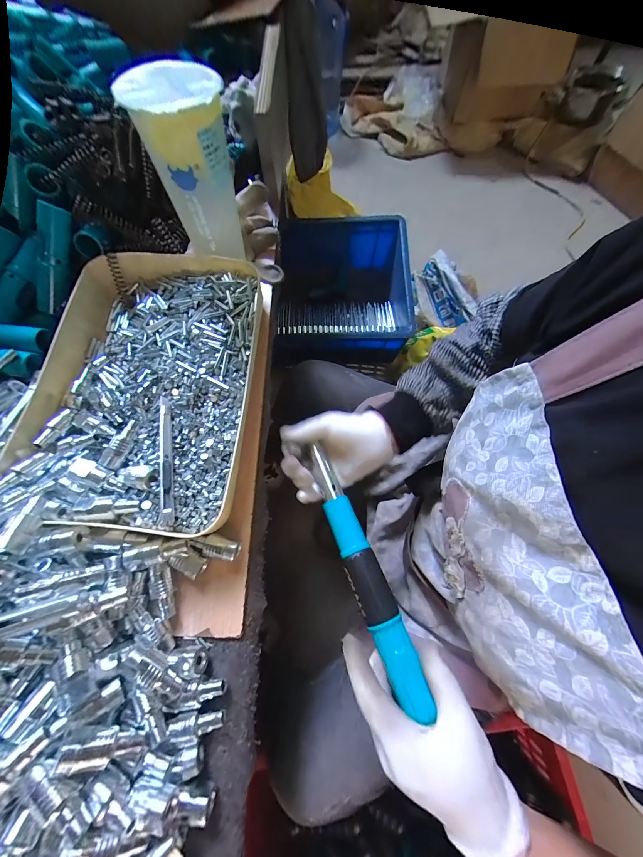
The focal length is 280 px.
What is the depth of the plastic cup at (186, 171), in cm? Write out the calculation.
Opposite edges: (144, 63), (245, 258)
Actual span ≈ 23.8 cm
Span in pixels = √((245 - 144)² + (258 - 63)²) = 220 px
Distance = focal length · actual span / span in pixels = 280 · 23.8 / 220 = 30.3 cm
